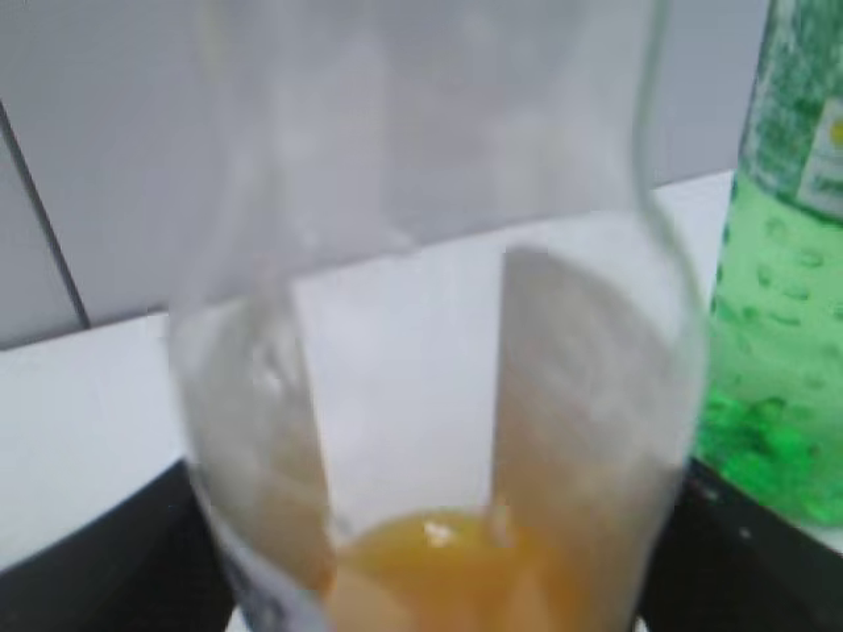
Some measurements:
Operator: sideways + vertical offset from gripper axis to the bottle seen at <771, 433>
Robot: Right: 0.095 m, down: 0.027 m.
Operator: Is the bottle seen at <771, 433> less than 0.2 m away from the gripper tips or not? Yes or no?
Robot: Yes.
